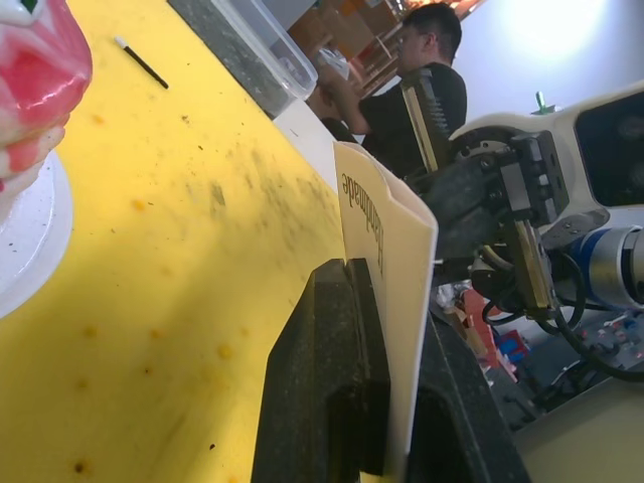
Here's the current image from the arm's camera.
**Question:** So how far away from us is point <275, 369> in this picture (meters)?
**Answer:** Close to 0.063 meters.

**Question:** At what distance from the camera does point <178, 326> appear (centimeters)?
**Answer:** The depth is 16.5 centimeters.

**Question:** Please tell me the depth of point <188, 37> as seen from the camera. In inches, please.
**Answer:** 13.6 inches or so.

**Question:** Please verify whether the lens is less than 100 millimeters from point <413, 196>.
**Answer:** Yes

